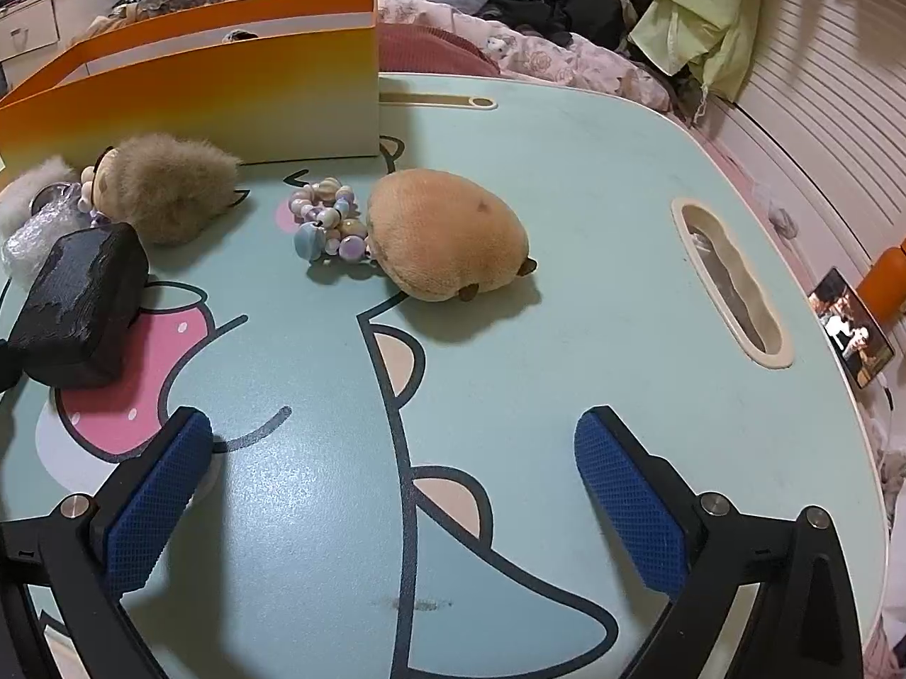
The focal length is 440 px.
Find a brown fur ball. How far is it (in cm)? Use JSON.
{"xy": [165, 185], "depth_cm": 14.9}
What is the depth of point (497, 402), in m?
0.120
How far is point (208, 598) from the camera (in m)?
0.078
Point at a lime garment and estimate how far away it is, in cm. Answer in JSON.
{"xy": [685, 35], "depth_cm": 67.5}
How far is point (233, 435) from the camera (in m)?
0.111
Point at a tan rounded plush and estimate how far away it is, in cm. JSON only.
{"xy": [445, 239], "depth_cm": 12.6}
